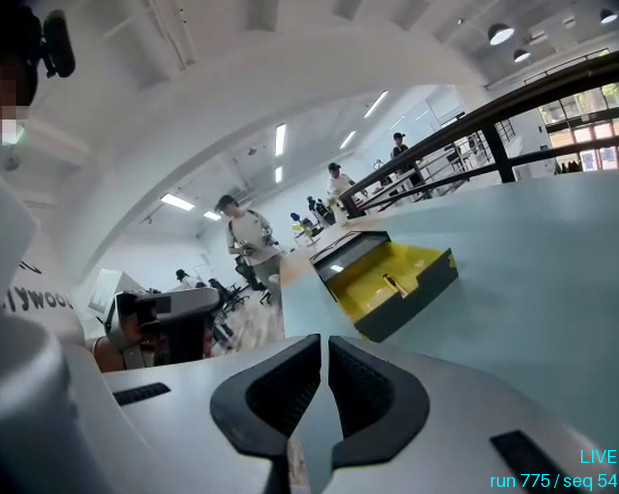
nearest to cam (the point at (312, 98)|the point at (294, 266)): point at (294, 266)
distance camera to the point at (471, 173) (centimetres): 55.1
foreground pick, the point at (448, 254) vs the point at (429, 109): point at (448, 254)
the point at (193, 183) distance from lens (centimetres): 377.2
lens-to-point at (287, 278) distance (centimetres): 91.4
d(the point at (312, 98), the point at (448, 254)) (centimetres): 225.9
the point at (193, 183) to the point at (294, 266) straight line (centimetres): 423.6
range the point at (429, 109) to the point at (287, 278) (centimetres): 568.4
